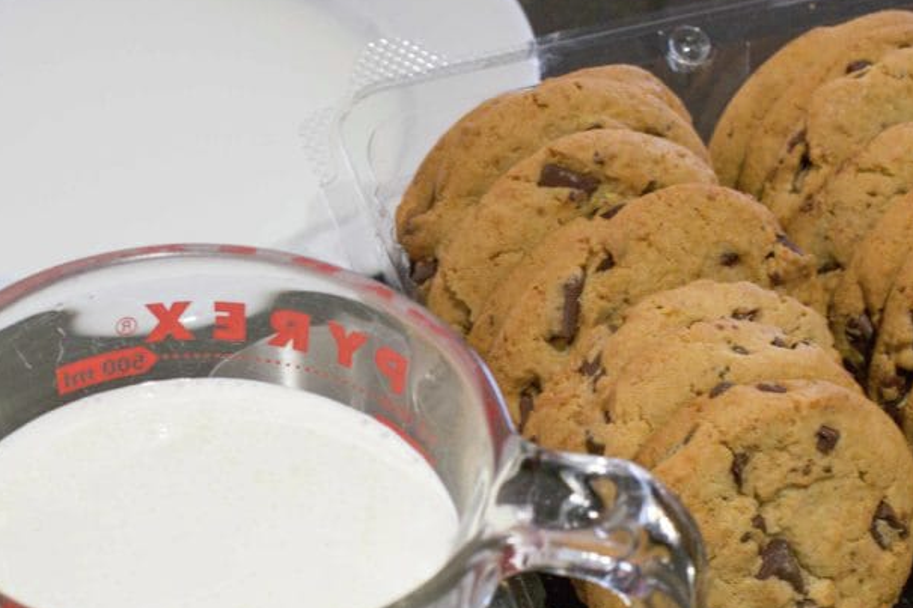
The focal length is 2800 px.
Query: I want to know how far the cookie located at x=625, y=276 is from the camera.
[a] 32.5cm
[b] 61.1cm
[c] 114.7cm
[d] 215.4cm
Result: b
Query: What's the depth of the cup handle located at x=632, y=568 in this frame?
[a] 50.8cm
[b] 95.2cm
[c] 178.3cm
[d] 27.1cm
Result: a
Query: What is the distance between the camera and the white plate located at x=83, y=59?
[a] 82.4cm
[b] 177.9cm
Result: a
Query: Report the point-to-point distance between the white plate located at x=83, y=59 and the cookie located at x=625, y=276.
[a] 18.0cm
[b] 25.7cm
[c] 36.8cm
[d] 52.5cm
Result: b
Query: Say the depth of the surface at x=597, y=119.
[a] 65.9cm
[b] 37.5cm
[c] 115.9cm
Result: a
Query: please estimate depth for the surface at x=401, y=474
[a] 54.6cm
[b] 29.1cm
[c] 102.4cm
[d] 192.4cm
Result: a
